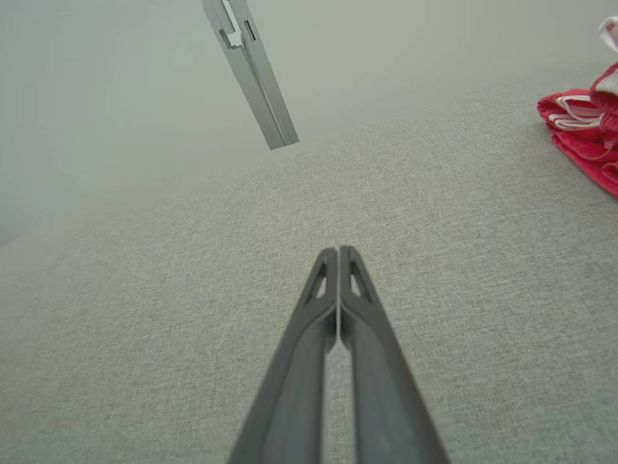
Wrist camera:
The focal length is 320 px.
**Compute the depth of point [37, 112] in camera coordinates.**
Maybe 0.743 m.

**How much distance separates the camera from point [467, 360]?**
Somewhere near 0.165 m.

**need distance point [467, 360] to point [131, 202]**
I'd say 0.473 m.

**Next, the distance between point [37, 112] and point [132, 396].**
I'd say 0.824 m.

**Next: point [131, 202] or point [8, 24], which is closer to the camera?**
Point [131, 202] is the nearer one.

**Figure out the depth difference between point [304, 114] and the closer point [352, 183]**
It's 0.409 m farther away.

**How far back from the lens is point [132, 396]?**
The camera is 0.219 m from point [132, 396].

